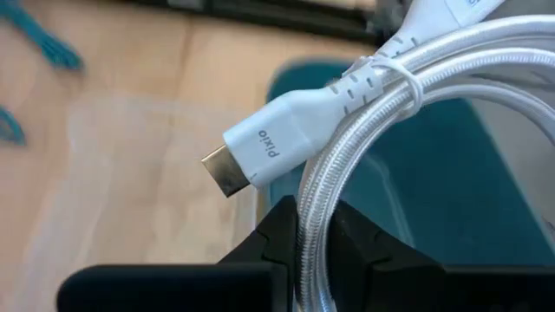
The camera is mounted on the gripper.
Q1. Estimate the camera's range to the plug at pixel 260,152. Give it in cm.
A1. 8.0 cm

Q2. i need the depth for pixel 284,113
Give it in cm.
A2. 7.9 cm

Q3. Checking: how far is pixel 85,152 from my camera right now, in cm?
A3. 26.2 cm

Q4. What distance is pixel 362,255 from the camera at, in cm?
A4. 6.1 cm

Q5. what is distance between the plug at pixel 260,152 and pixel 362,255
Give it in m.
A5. 0.038 m

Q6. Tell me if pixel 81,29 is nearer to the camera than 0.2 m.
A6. no

